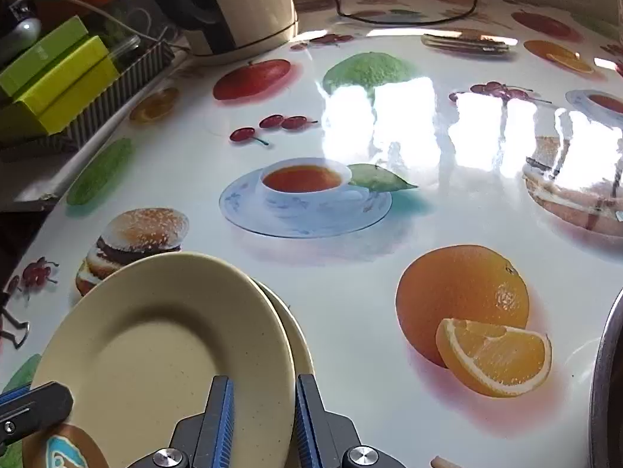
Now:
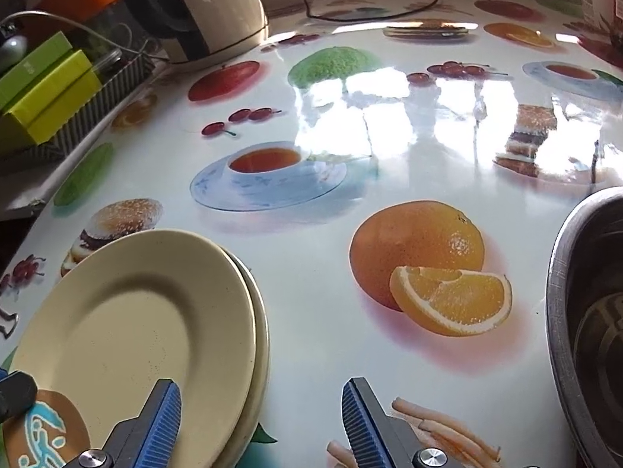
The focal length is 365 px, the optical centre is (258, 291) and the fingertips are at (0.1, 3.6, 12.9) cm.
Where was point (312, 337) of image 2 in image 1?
[357, 388]
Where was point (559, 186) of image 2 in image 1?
[602, 237]
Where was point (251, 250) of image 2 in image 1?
[290, 284]
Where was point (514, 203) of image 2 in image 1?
[558, 254]
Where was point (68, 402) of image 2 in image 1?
[90, 441]
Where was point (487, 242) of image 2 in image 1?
[532, 297]
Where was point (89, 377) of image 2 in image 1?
[113, 414]
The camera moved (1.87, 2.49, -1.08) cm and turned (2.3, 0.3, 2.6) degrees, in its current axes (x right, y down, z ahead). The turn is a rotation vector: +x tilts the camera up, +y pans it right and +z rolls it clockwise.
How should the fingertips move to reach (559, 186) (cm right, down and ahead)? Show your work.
Match in image 1: (602, 237)
Lens distortion: too large to triangulate
Depth by eye ≈ 14.1 cm
Right of the camera ≈ 16.3 cm
Down from the camera ≈ -5.7 cm
Offset = (right, down, depth) − fingertips = (16.3, -5.7, 14.1) − (0.1, 3.6, 12.9) = (16.2, -9.3, 1.2) cm
Between the fingers? no
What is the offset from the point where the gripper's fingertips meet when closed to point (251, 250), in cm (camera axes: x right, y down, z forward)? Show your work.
Match in image 1: (290, 284)
Lens distortion: small
Corrected for the turn = (290, 284) rotated by (-2.3, -0.3, -2.6) degrees = (288, 297)
Shift in y = 297 − 250 = 47 px
Pixels from centre = 297 − 291 = 6 px
Depth = (focal length × move down − pixels from centre × move ahead) ÷ shift = (365 × 2.49 − 6 × (-1.08)) ÷ 47 = (908.85 − (-6.48)) ÷ 47 = 915.33 ÷ 47 = 19.5 cm
Right of the camera = (x − centre x) × depth ÷ focal length = (251 − 258) × 19.5 ÷ 365 = -0.4 cm
Down from the camera = (y − centre y) × depth ÷ focal length = (250 − 291) × 19.5 ÷ 365 = -2.2 cm
Offset = (right, down, depth) − fingertips = (-0.4, -2.2, 19.5) − (0.1, 3.6, 12.9) = (-0.5, -5.8, 6.6) cm
Between the fingers? no
